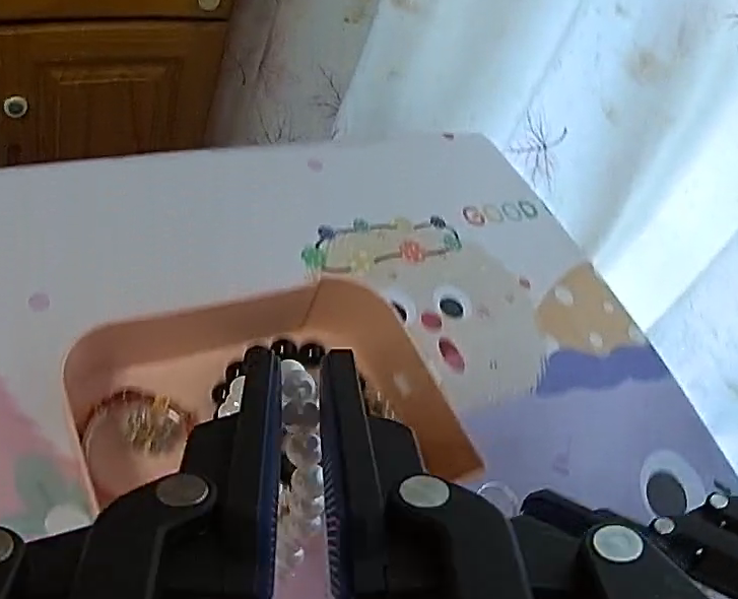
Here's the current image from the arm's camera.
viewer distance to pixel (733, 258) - 39.2cm
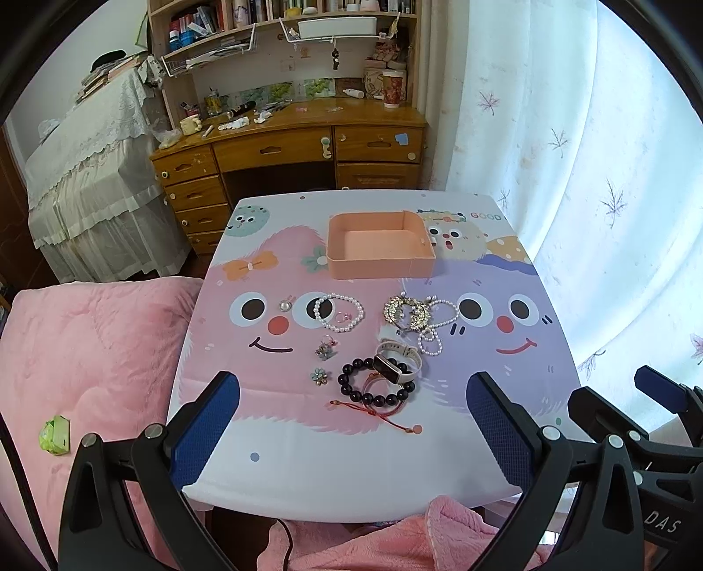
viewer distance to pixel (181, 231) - 127.0cm
